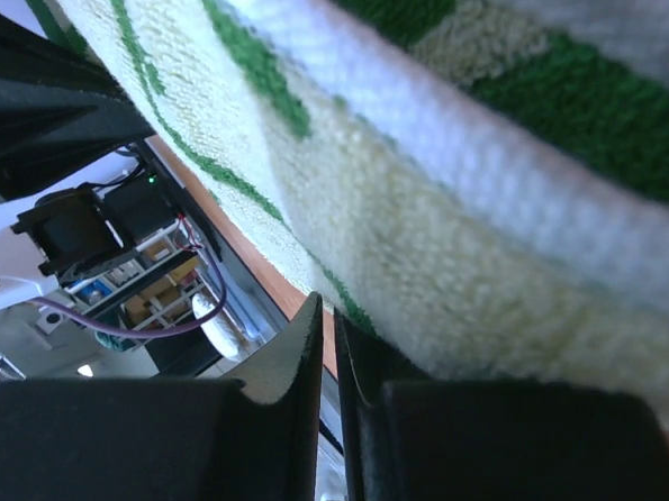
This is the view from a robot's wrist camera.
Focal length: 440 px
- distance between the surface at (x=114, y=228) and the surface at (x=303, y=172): 44.0 centimetres.
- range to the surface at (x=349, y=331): 10.6 centimetres.
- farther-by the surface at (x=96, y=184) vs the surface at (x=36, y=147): 28.5 centimetres.
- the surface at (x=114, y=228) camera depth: 45.4 centimetres.
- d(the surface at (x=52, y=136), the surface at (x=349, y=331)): 15.9 centimetres.
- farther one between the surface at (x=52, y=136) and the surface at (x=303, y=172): The surface at (x=52, y=136).
